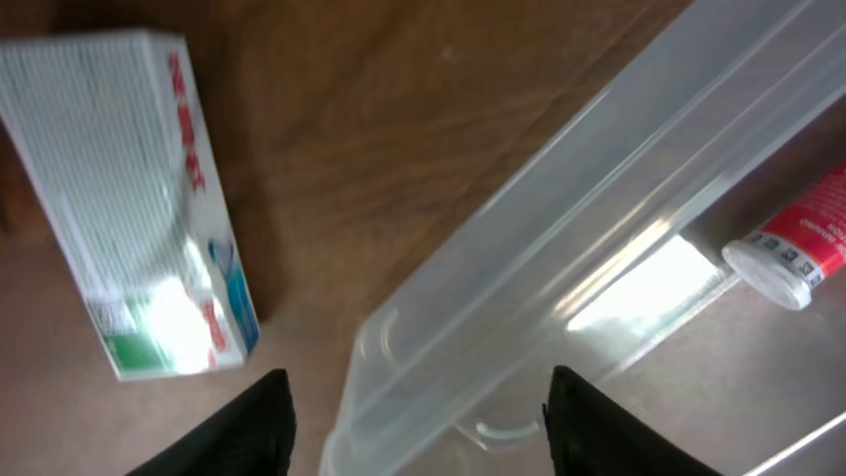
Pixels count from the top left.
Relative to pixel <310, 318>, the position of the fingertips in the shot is lower.
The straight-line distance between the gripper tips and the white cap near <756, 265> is 15.2 centimetres.
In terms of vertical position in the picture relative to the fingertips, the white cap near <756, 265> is further up.
